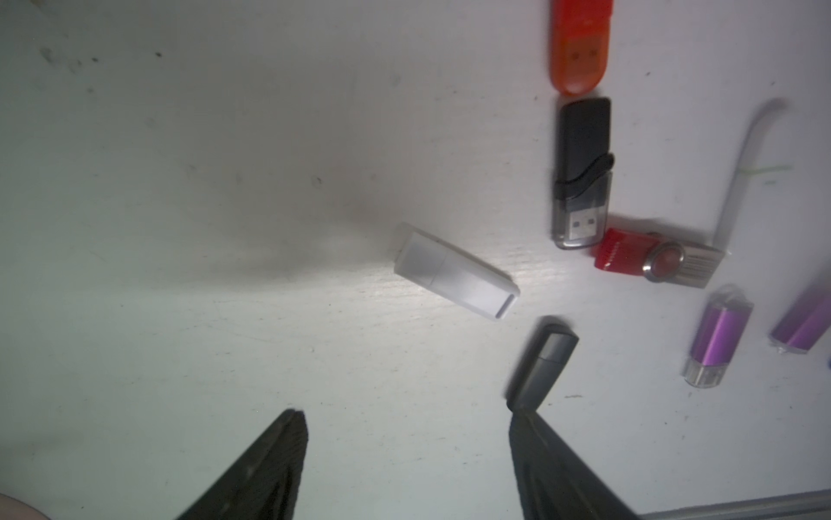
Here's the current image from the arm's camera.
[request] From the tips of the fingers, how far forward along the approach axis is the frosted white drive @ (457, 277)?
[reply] 4.6 centimetres.
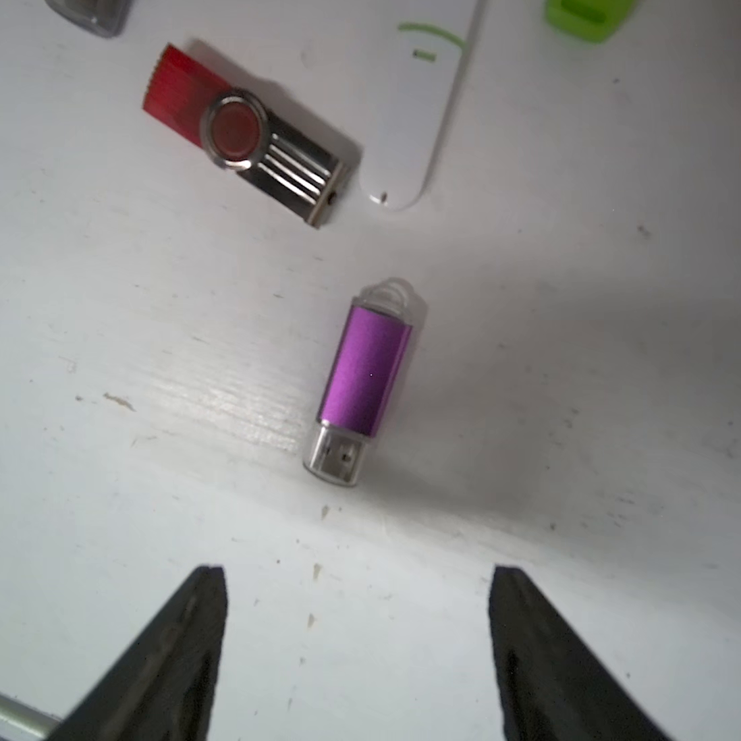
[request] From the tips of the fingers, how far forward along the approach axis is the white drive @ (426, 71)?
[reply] 6.2 centimetres.
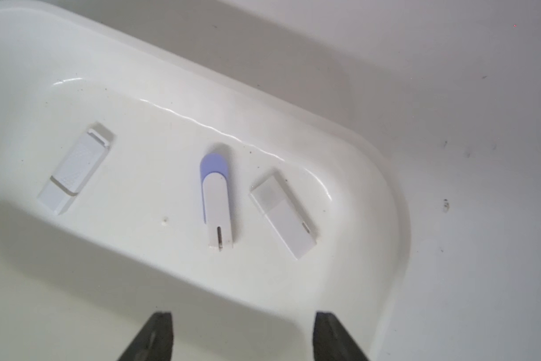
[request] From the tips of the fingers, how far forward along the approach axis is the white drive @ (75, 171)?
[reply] 11.1 centimetres.
